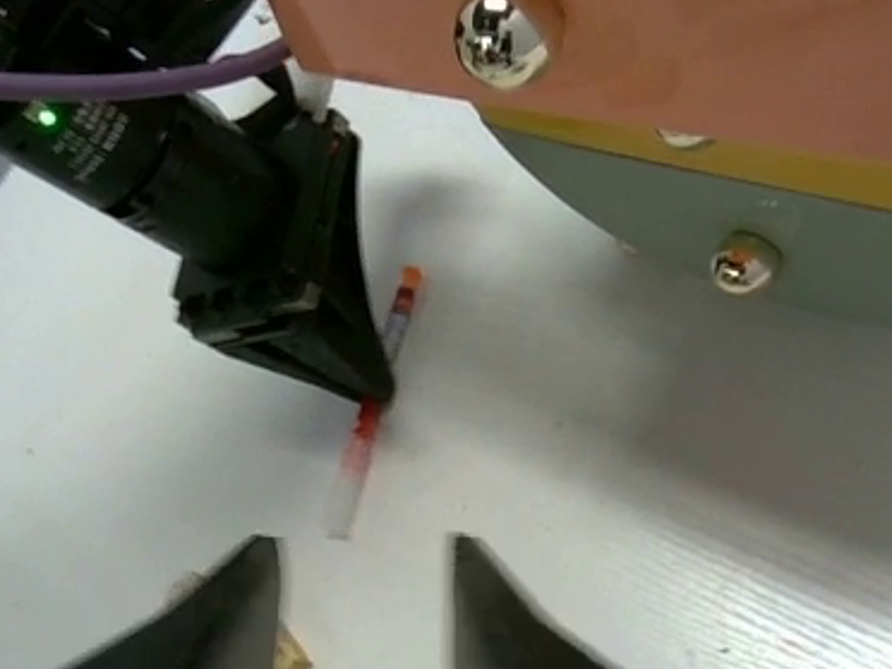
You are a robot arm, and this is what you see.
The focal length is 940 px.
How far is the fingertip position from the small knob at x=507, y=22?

114 millimetres in a straight line.

